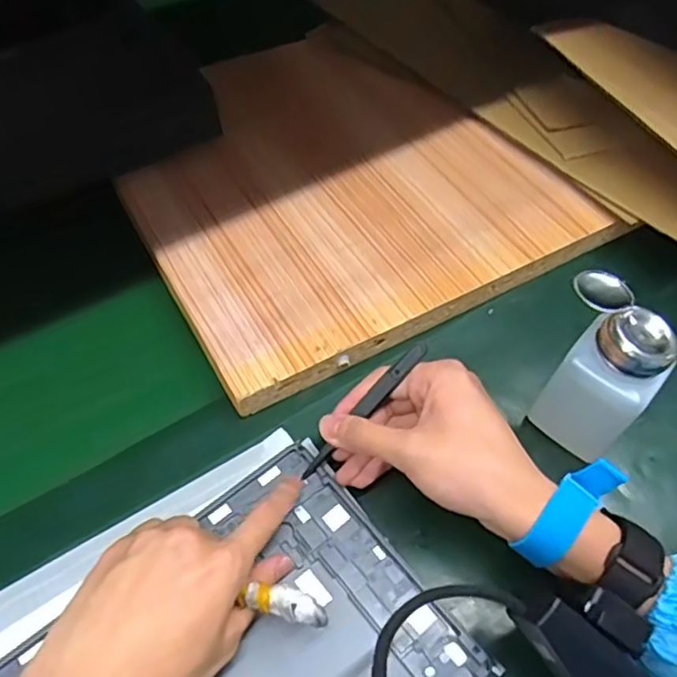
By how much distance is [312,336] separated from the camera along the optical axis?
0.43 metres

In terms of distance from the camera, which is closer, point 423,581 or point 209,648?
point 209,648

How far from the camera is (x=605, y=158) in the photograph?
0.52 meters

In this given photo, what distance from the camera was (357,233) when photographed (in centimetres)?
48.7

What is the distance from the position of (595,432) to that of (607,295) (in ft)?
0.29

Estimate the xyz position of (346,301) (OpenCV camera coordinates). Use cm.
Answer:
(0.6, -2.6, 44.6)

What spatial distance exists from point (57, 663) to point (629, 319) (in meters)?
0.32

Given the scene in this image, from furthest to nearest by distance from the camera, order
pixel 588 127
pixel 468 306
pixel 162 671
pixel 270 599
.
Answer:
pixel 588 127
pixel 468 306
pixel 270 599
pixel 162 671

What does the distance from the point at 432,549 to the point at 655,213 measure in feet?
1.02

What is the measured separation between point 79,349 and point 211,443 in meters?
0.14

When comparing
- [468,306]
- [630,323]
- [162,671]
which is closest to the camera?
[162,671]

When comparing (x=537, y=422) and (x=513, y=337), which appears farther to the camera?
(x=513, y=337)

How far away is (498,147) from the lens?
0.55m

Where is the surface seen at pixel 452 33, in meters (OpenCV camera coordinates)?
(0.115, -0.307, 0.628)

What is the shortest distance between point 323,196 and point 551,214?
186mm

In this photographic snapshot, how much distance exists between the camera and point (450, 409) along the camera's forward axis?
13.25 inches

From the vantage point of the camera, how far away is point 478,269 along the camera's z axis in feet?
1.53

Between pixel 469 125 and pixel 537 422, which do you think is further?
pixel 469 125

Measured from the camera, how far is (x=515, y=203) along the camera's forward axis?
513 mm

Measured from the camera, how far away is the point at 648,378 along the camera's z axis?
347mm

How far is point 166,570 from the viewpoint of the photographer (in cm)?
28.9

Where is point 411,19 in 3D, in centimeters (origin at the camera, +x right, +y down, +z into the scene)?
(7.7, -33.5, 65.4)

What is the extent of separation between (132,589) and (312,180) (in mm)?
353
